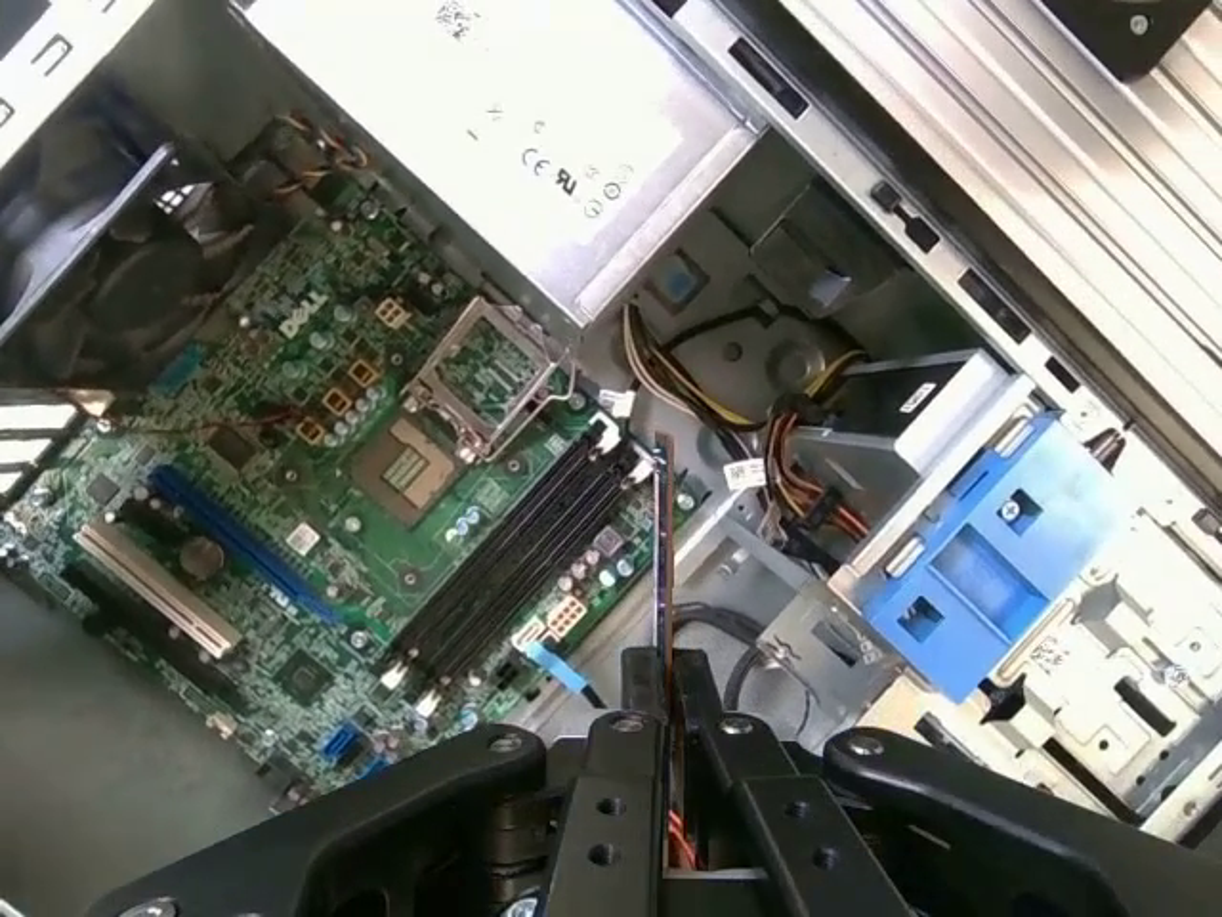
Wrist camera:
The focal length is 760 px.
In order to be centred horizontally, the motherboard at (x=371, y=495) would have to be shifted to the right.
To reach the little white barcode sticker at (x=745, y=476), the square processor socket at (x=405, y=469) would have to move horizontally in the image, toward the right.
